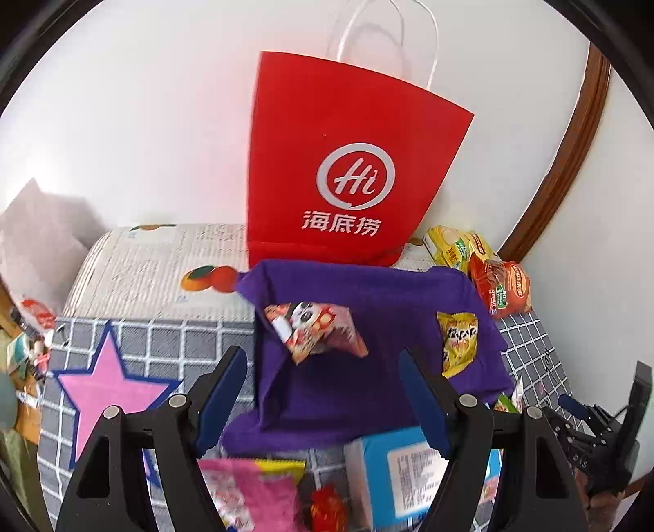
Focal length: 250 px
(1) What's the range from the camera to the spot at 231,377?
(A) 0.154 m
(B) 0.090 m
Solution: (B)
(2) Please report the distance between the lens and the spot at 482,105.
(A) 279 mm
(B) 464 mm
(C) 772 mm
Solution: (A)
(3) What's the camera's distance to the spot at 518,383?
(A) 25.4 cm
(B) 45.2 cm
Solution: (A)
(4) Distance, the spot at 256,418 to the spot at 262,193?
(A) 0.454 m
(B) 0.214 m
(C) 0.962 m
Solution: (B)
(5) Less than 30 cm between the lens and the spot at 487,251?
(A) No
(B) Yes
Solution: (A)
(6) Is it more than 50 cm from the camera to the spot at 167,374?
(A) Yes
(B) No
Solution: (B)
